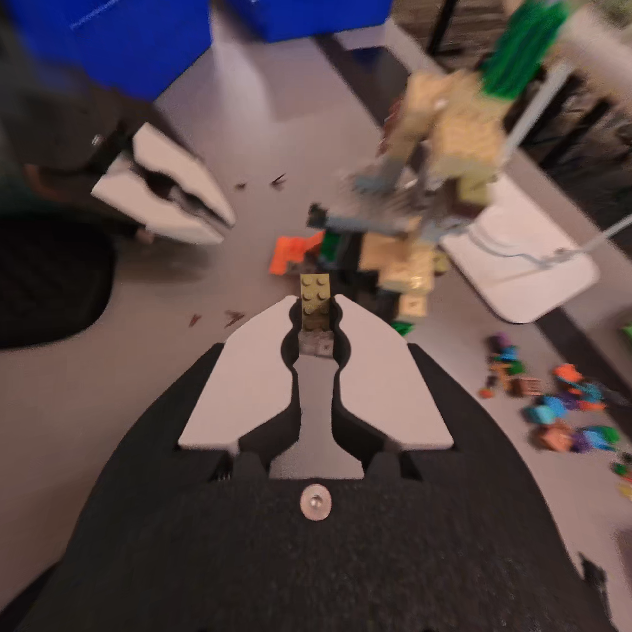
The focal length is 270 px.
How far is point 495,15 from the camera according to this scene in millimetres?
2389

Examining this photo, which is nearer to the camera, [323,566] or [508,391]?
[323,566]

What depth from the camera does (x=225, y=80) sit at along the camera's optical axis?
41.0 cm

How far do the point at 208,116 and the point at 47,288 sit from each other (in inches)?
12.03

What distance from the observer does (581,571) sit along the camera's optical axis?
0.210 meters

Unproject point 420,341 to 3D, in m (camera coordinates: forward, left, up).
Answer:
(0.273, -0.108, -0.027)

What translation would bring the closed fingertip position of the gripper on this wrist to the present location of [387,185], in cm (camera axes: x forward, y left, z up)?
(6.3, -5.6, 9.4)

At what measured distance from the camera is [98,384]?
226mm

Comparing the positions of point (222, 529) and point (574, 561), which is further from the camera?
point (574, 561)

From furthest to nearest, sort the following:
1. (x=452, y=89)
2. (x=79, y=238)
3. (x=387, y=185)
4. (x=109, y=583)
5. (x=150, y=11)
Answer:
(x=150, y=11)
(x=79, y=238)
(x=387, y=185)
(x=452, y=89)
(x=109, y=583)

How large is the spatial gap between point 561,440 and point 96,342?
0.422 metres

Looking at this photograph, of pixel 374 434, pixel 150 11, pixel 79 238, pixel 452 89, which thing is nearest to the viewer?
pixel 374 434

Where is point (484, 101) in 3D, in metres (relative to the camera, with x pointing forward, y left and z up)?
(0.135, -0.086, 0.109)

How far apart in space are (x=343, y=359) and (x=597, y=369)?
34.6 cm

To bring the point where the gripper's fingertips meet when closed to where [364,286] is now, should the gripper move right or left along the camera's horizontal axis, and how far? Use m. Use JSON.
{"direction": "right", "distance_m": 0.051}

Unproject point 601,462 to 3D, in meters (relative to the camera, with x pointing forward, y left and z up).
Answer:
(0.245, -0.263, -0.135)

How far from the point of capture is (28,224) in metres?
0.257

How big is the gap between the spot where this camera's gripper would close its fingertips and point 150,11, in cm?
44.1

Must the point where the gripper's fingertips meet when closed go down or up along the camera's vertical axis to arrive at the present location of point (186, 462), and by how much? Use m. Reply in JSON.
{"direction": "down", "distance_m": 0.041}

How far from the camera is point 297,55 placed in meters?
0.457

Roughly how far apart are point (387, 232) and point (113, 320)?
25.9cm

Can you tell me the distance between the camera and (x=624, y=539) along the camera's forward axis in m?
0.222

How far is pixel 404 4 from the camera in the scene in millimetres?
2245

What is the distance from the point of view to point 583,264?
0.332 m

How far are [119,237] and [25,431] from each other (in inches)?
7.50

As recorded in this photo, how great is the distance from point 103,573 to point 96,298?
269mm
